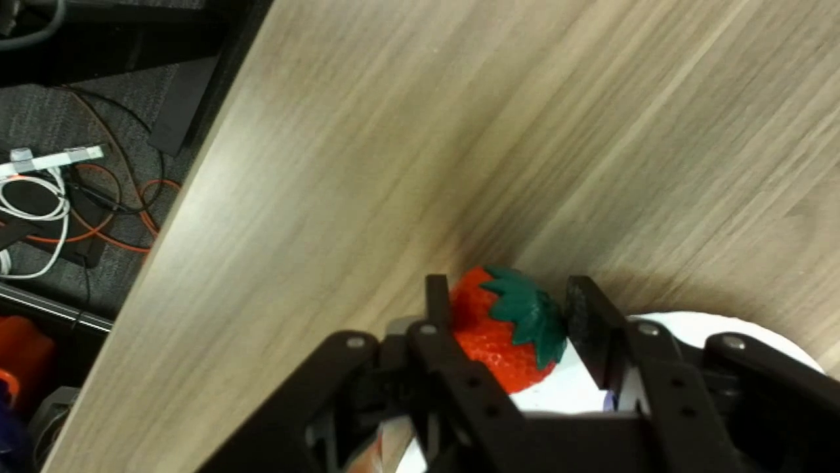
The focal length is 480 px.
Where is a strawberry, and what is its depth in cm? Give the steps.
Position in the image: (508, 332)
Opposite edges: (459, 281), (553, 367)
Size in pixels = √((553 - 459)² + (367 - 281)²) = 127 px
Actual size ≈ 4.2 cm
Depth = focal length × actual size / size in pixels = 480 × 4.2 / 127 = 15.9 cm
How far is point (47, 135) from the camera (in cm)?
119.3
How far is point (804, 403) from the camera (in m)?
0.098
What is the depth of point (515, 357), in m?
0.157
